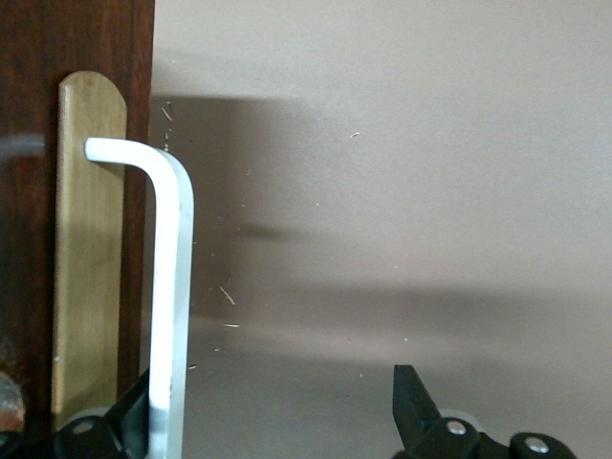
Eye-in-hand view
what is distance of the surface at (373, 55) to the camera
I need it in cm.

25.7 centimetres

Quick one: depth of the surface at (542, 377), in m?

0.258 metres

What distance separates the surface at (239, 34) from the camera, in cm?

26.7 centimetres

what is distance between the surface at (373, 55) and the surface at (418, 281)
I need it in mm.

162 millimetres

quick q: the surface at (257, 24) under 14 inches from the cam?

yes

